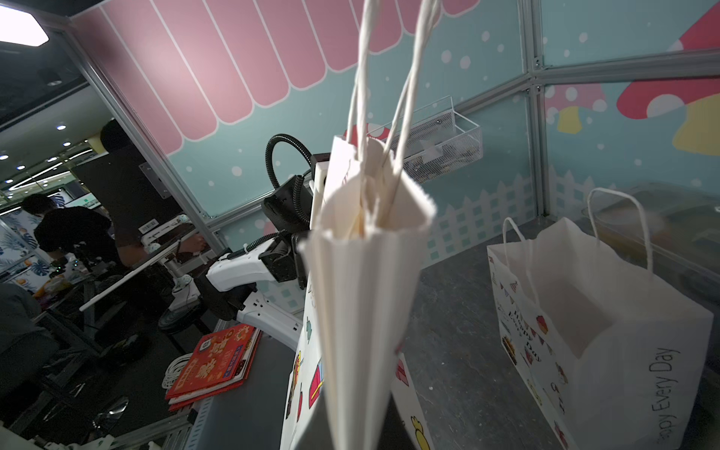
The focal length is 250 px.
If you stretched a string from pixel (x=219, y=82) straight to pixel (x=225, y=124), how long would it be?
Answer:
93 mm.
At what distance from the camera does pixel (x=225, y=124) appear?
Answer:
667 mm.
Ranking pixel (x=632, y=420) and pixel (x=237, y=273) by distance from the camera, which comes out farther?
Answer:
Pixel (x=237, y=273).
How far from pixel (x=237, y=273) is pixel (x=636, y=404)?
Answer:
623 mm.
